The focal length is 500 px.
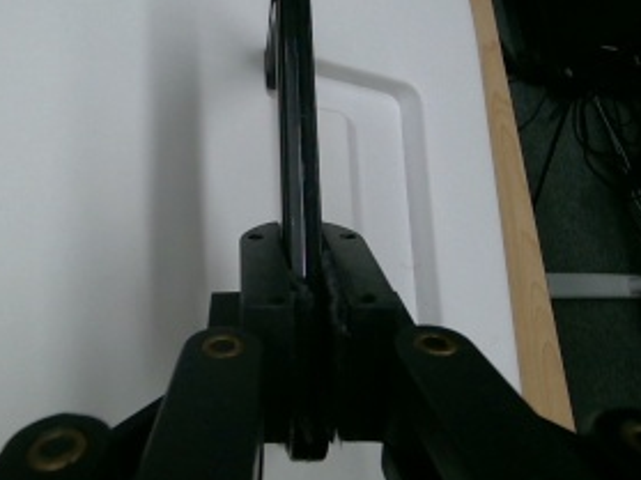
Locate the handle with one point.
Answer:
(295, 93)

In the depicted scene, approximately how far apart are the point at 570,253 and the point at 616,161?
41.5 cm

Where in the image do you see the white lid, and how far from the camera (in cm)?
(88, 184), 17.6 cm

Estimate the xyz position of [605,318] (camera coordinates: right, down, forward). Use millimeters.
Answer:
(796, 220, 1526)

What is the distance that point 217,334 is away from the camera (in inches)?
2.83

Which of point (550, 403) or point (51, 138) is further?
point (550, 403)

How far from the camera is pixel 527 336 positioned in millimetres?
411

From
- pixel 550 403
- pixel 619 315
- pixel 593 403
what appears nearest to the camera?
pixel 550 403

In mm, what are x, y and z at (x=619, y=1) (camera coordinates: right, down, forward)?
(745, -603, 1347)

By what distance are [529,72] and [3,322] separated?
1644 mm

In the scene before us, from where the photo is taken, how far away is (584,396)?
1.423 metres

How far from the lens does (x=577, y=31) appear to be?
143.5 cm

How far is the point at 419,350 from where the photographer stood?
7.3 cm

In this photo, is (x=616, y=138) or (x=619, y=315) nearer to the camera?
(x=619, y=315)

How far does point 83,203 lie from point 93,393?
68 millimetres

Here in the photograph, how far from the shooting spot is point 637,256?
166.4cm

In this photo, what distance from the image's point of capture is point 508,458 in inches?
2.16

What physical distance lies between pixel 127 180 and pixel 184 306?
0.175 feet

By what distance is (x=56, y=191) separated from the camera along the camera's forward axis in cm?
16.9
